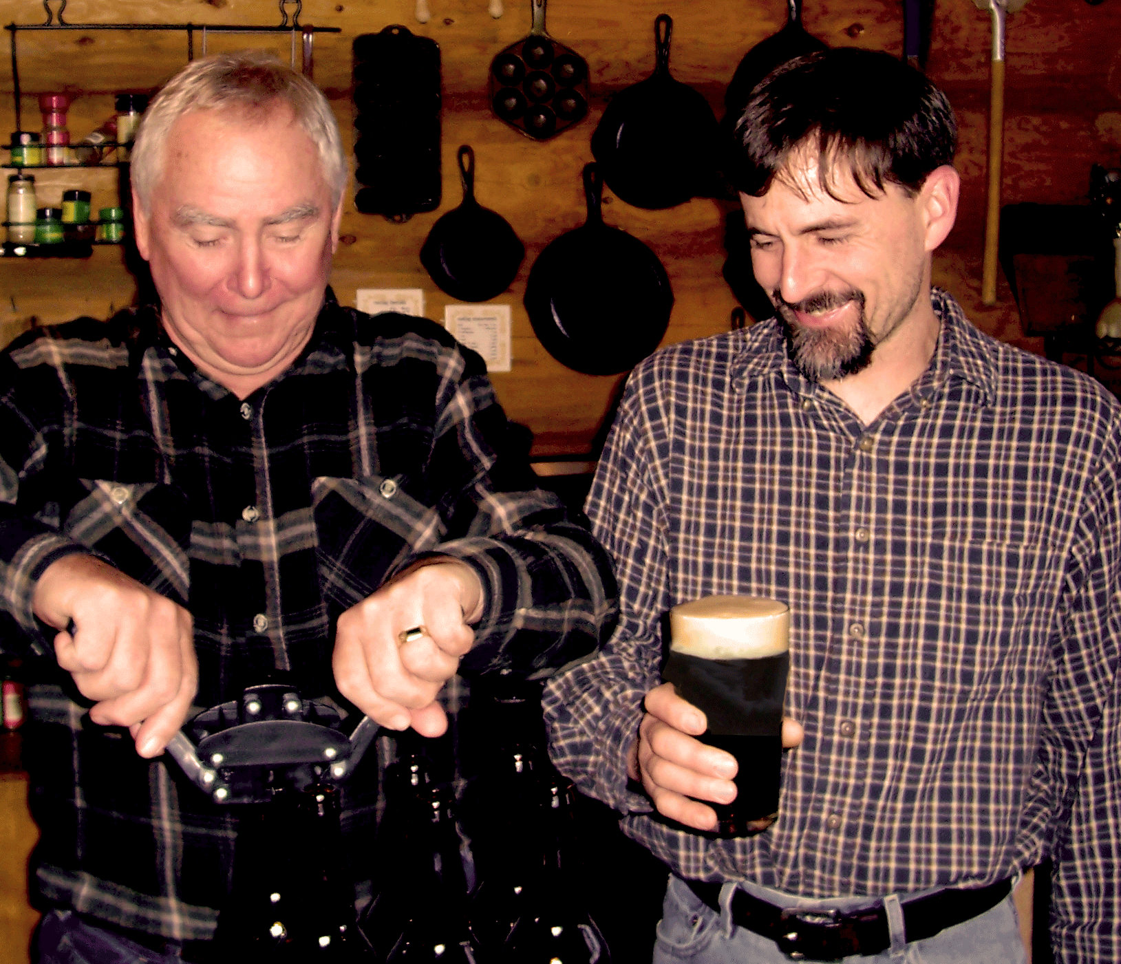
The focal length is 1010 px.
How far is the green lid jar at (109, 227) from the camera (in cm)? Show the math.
Opposite edges: (110, 207), (110, 243)
Real size ≈ 9.1 cm
Apparent size = 243 - 207 = 36 px
Distance from the camera = focal length · real size / apparent size = 1010 · 9.1 / 36 = 255.3 cm
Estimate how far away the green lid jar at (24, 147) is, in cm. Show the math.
Opposite edges: (25, 131), (25, 167)
Real size ≈ 8.7 cm
Apparent size = 167 - 131 = 36 px
Distance from the camera = focal length · real size / apparent size = 1010 · 8.7 / 36 = 244.1 cm
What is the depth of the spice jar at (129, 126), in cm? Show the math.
Opposite edges: (130, 94), (127, 161)
Real size ≈ 16.0 cm
Apparent size = √((130 - 127)² + (161 - 94)²) = 67 px
Distance from the camera = focal length · real size / apparent size = 1010 · 16.0 / 67 = 241.2 cm
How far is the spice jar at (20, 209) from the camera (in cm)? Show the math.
Opposite edges: (21, 174), (21, 244)
Real size ≈ 17.2 cm
Apparent size = 244 - 174 = 70 px
Distance from the camera = focal length · real size / apparent size = 1010 · 17.2 / 70 = 248.2 cm
